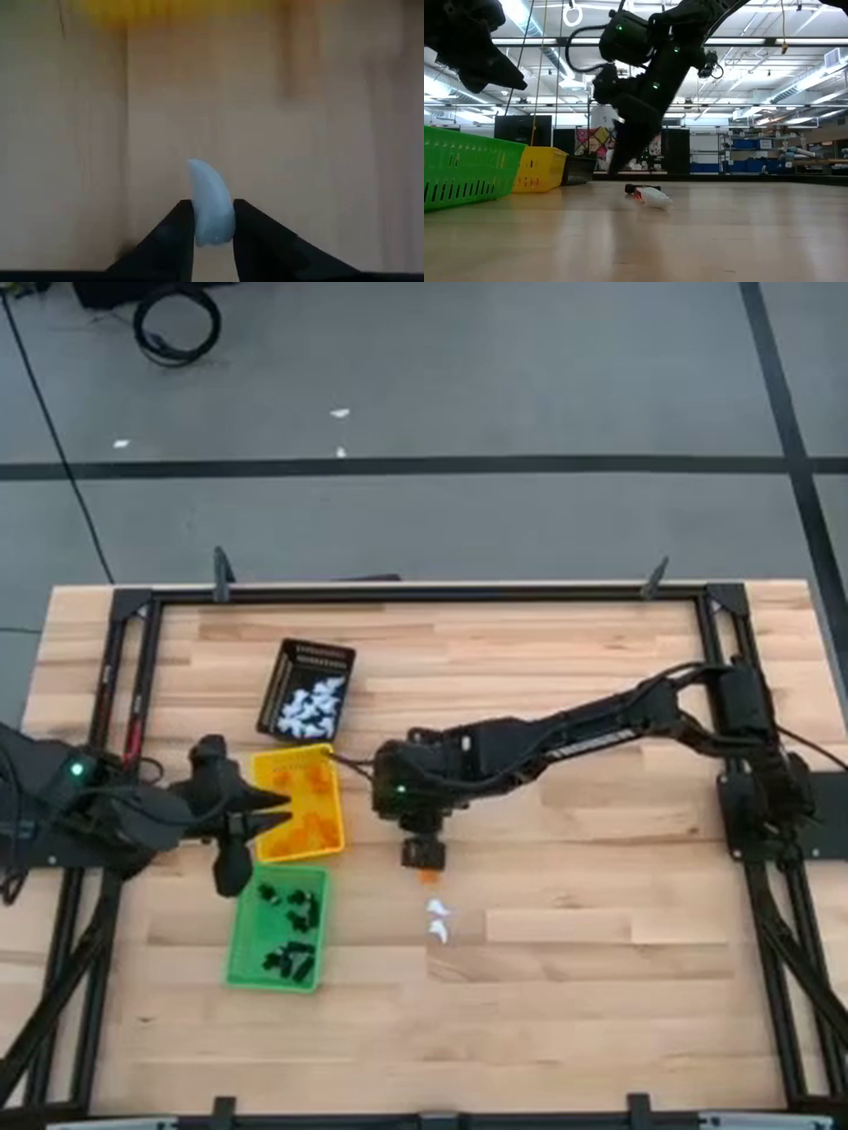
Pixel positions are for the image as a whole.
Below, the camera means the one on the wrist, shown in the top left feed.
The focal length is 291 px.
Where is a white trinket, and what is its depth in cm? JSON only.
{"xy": [208, 201], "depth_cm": 10.8}
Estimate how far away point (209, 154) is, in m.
0.13
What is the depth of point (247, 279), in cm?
8.6
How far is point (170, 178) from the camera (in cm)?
13.0
